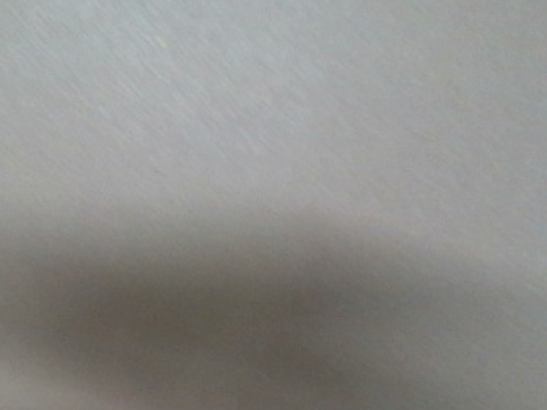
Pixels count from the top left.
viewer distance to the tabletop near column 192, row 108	144 mm
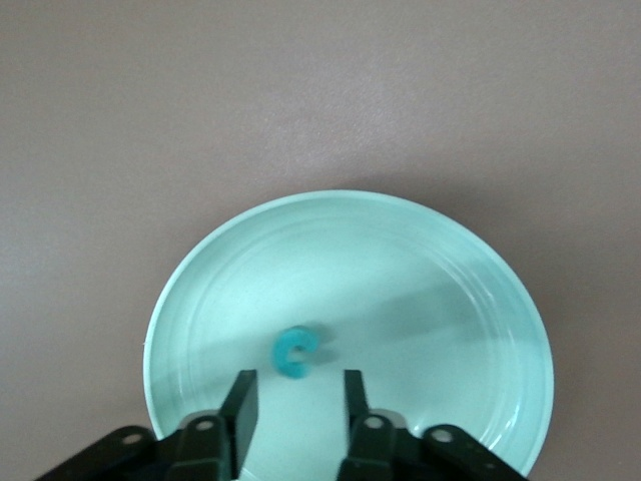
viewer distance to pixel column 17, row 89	193 mm
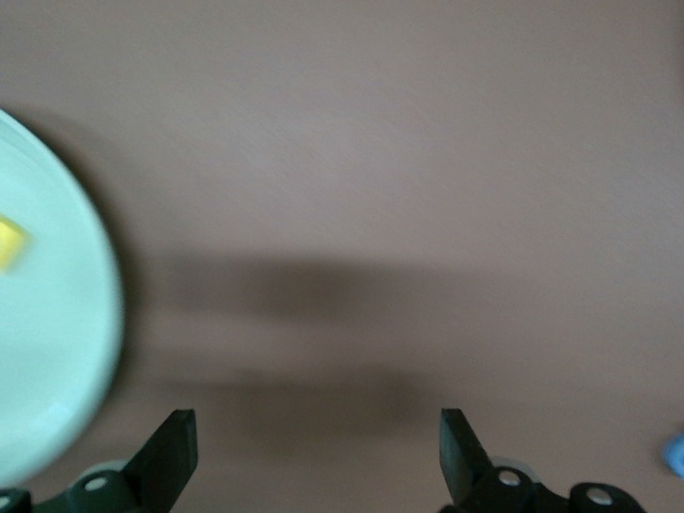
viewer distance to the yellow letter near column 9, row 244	193 mm
